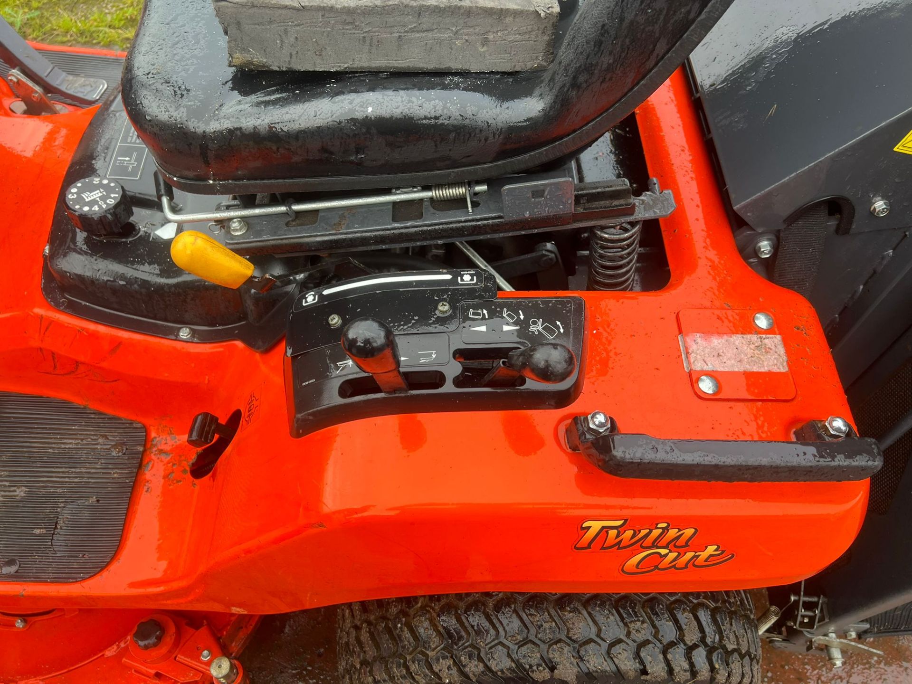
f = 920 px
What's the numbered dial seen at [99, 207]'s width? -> roughly 5.4 cm
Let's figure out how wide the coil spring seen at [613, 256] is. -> roughly 4.4 cm
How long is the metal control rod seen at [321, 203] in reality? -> roughly 26.8 cm
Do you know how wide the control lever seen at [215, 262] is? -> roughly 3.1 cm
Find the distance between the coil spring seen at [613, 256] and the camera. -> roughly 83.5 cm
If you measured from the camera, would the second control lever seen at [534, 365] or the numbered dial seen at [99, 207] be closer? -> the second control lever
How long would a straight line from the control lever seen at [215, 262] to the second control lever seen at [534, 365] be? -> roughly 27.9 cm
